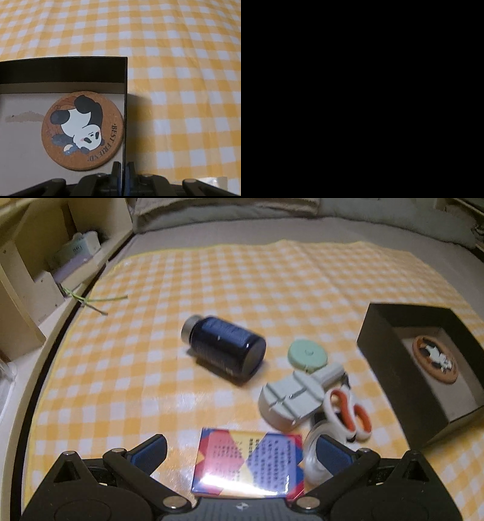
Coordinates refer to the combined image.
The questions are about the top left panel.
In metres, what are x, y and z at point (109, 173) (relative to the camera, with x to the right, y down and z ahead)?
(-0.012, 0.081, 0.206)

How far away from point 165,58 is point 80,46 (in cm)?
13.4

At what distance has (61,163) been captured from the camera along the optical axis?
0.680ft

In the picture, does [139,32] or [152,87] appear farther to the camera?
[139,32]

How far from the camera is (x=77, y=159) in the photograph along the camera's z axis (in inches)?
8.23

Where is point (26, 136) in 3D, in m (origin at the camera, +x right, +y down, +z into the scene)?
(-0.119, 0.047, 0.230)

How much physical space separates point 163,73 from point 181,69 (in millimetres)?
28

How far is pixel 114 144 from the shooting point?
0.216m

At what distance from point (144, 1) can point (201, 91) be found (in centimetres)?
22.2

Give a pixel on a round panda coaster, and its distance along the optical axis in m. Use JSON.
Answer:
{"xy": [82, 130], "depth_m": 0.224}

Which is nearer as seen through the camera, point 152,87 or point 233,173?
point 233,173

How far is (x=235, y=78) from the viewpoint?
0.267 meters

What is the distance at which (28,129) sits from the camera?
235 millimetres

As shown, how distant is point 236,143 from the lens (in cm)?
21.7

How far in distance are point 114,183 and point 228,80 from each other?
24.6 centimetres

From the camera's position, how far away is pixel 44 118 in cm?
23.5

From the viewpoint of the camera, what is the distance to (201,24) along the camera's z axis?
325 mm

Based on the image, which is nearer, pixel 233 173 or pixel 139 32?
pixel 233 173

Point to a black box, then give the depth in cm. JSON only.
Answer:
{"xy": [46, 67], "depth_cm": 21.9}
